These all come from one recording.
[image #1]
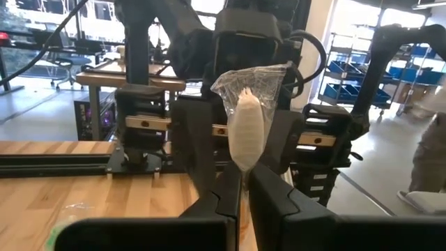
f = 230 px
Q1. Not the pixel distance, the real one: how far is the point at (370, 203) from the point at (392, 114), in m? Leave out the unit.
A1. 4.07

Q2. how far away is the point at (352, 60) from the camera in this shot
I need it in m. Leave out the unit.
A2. 4.65

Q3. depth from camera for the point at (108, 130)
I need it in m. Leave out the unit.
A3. 2.17

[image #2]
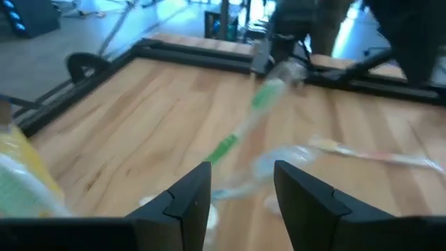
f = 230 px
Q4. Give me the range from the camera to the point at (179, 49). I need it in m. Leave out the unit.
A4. 0.60

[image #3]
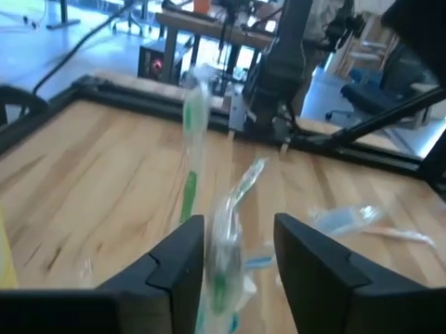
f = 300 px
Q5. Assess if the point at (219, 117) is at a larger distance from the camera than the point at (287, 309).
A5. yes

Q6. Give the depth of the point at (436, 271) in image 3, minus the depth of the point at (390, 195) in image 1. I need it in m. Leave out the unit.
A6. -1.84

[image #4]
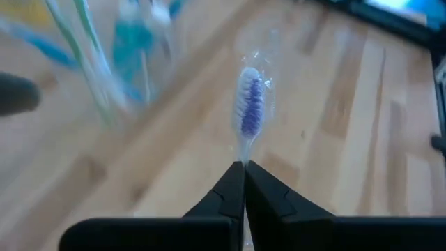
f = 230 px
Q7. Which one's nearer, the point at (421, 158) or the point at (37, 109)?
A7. point at (37, 109)

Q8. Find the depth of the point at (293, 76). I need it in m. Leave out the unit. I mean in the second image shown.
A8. 0.51

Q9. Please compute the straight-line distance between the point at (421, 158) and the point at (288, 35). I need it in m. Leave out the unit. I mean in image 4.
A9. 0.29

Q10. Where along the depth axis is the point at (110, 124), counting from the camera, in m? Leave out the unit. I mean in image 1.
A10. 2.29

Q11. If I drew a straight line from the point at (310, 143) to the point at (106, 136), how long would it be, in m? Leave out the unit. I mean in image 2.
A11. 0.33

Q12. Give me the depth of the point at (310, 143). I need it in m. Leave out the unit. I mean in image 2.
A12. 0.37

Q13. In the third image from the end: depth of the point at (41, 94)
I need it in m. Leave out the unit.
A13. 1.84

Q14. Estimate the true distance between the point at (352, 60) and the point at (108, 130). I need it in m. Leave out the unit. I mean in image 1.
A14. 4.75

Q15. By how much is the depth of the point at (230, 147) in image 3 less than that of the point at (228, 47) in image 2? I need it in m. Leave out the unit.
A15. 0.09

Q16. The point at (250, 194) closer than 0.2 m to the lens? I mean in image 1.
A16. yes

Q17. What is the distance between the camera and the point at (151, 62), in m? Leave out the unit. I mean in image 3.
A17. 2.31

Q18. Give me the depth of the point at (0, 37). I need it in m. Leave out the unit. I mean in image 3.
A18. 3.07

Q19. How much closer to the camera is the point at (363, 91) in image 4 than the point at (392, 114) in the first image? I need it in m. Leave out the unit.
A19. 4.75

